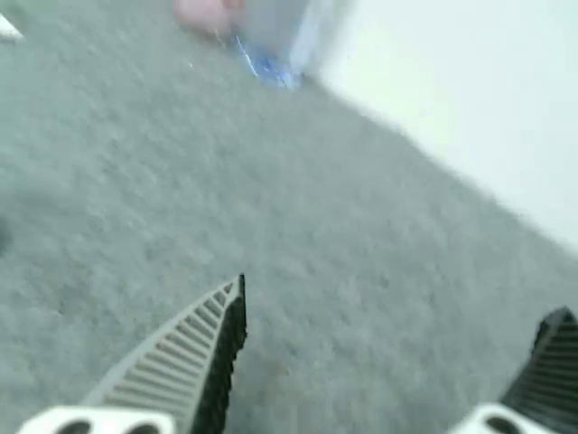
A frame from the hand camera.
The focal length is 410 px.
- depth to the surface at (113,347) (millimetres): 166
- depth to the surface at (194,334) (millimetres): 98
- depth to the surface at (416,289) (millimetres): 264
- depth to the surface at (448,238) (millimetres): 320
- depth to the surface at (547,93) (millimetres): 346
- depth to the surface at (480,136) (millimetres): 386
